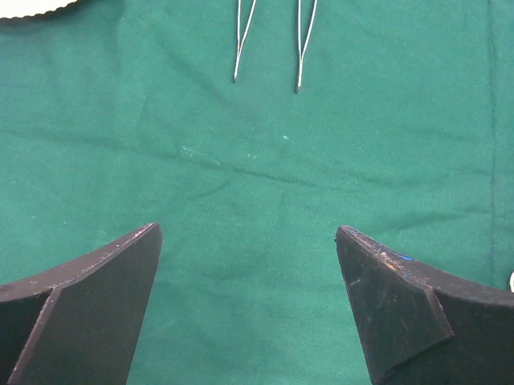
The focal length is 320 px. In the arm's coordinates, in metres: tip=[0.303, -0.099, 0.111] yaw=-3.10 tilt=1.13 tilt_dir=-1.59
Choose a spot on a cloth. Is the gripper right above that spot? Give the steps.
Cloth: pixel (129, 128)
Going straight down, the gripper lands at: (233, 248)
Offset right in the picture ≈ -0.082 m
Offset up in the picture ≈ 0.090 m
Picture right, in the arm's axes = (cos(yaw), sin(yaw)) = (cos(-3.10), sin(-3.10)) = (-0.999, -0.042)
Picture up, in the arm's axes = (-sin(yaw), cos(yaw)) = (0.042, -0.999)
Move = offset right · picture right + offset up · picture up = -0.082 · (-0.999, -0.042) + 0.090 · (0.042, -0.999) = (0.086, -0.086) m
New position = tip + move = (0.303, -0.099) + (0.086, -0.086) = (0.389, -0.185) m
Distance to move = √(0.086² + (-0.086)²) = 0.122 m
Lined up (within 0.02 m)? 0.122 ≥ 0.02, so no
